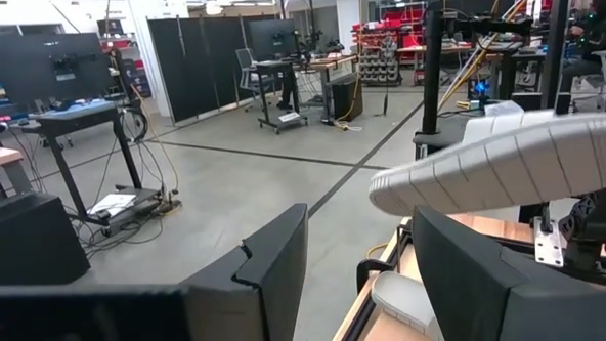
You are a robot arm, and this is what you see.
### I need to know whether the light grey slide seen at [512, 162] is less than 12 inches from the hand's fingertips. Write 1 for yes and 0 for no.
1

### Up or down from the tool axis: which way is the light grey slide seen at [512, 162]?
down

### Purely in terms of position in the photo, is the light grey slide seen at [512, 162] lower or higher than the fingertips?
higher

